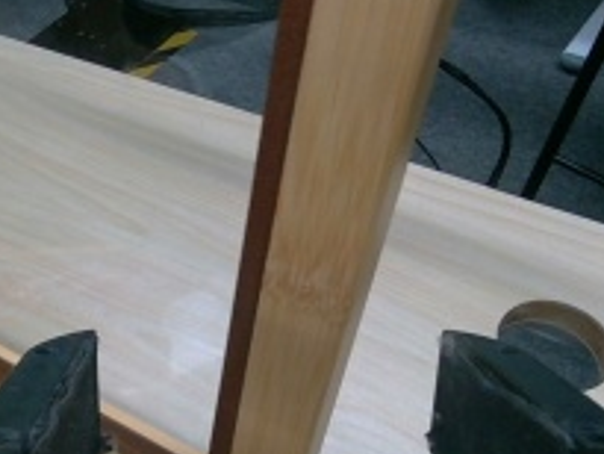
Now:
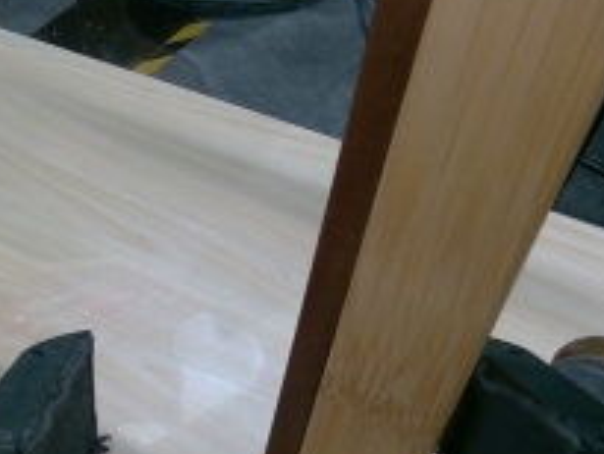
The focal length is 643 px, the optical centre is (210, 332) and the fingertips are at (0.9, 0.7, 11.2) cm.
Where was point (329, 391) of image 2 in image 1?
[269, 287]
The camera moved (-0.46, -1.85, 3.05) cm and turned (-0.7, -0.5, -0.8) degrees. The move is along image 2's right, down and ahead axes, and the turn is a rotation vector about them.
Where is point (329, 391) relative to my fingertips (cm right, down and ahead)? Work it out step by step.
Match in image 1: (269, 287)
Lens distortion: small
Corrected for the turn = (269, 287) rotated by (0.7, 0.5, 0.8) degrees = (275, 280)
Shift in y = 280 - 391 = -111 px
Pixels from centre = 280 - 332 = -52 px
Depth = (focal length * move down - pixels from centre * move ahead) / shift = (643 * (-1.85) - (-52) * 3.05) / (-111) = (-1189.55 - (-158.6)) / (-111) = -1030.95 / (-111) = 9.3 cm
Right of the camera = (x - centre x) * depth / focal length = (329 - 210) * 9.3 / 643 = 1.7 cm
Down from the camera = (y - centre y) * depth / focal length = (391 - 332) * 9.3 / 643 = 0.9 cm
Offset = (right, down, depth) - fingertips = (1.7, 0.9, 9.3) - (0.9, 0.7, 11.2) = (0.8, 0.2, -1.9) cm
Between the fingers? yes
